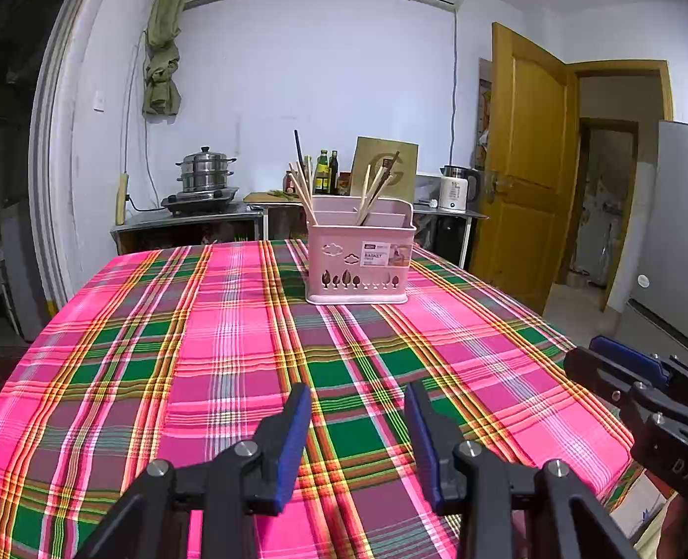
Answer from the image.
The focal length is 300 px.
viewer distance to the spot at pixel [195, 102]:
1.37 m.
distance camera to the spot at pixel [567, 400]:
0.23 m.
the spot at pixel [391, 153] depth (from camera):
1.27 m.
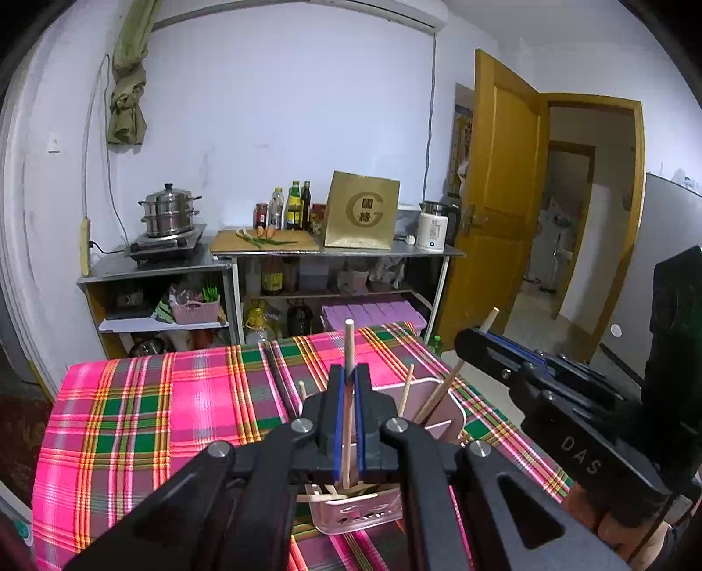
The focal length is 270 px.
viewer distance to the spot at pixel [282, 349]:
0.51 m.
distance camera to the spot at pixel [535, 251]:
2.96 m.
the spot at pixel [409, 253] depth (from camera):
1.19 m.
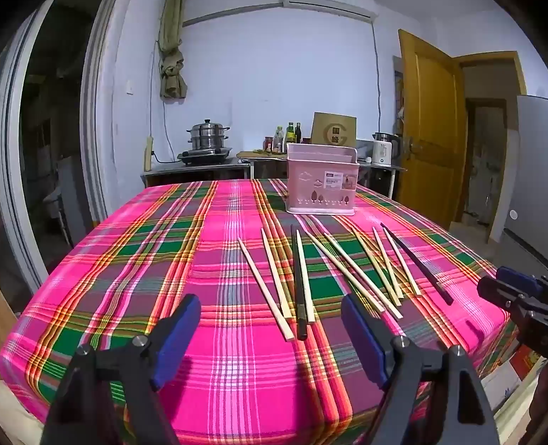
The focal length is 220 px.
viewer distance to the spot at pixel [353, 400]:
0.10 m.
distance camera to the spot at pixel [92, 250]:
0.28 m.
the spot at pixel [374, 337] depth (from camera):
0.07 m.
